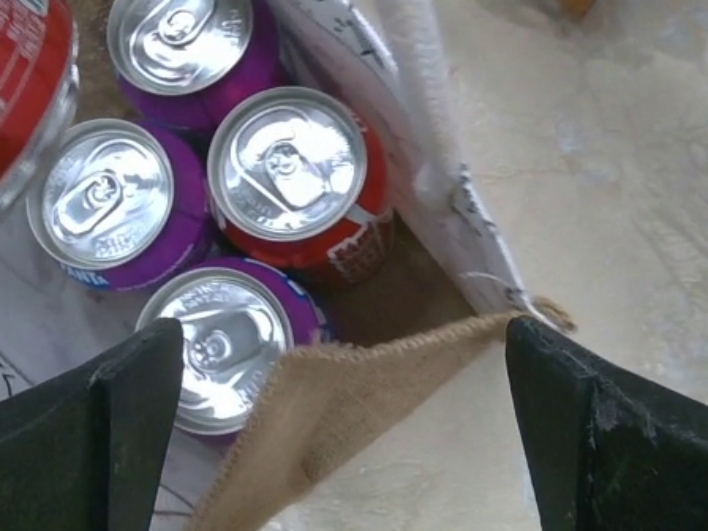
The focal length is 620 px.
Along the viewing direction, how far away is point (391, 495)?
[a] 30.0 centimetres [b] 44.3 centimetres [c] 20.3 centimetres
[a]
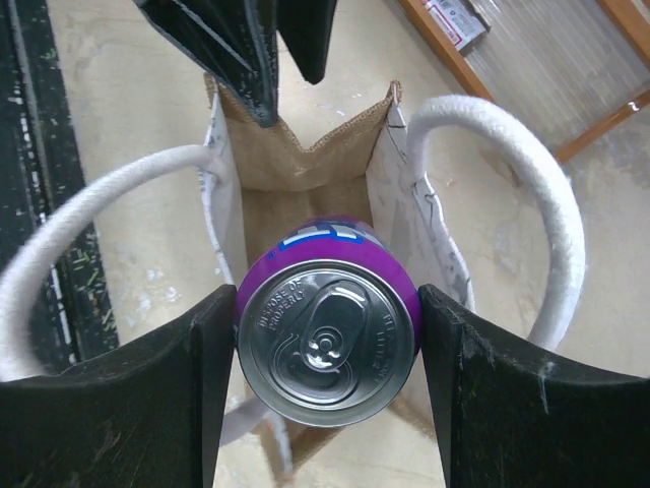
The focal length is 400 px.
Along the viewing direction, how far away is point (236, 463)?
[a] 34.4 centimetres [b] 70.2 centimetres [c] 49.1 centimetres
[a]
